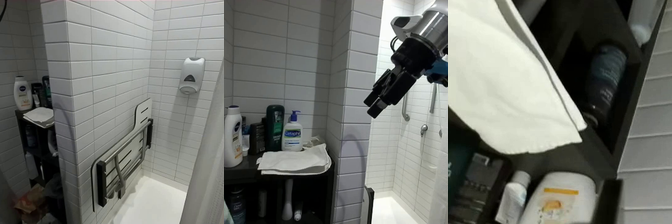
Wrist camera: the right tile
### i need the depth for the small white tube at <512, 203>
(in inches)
28.7in from the camera.

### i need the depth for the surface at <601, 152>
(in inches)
That's 28.0in.

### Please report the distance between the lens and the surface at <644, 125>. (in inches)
Approximately 31.5in.

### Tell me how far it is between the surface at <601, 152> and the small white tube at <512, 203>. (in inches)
About 6.3in apart.

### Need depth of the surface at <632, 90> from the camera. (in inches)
Roughly 33.3in from the viewpoint.

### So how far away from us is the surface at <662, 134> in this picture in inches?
The camera is 30.0in from the surface at <662, 134>.

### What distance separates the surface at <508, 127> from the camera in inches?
Around 25.0in.

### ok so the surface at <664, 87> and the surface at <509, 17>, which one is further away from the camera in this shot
The surface at <664, 87> is more distant.

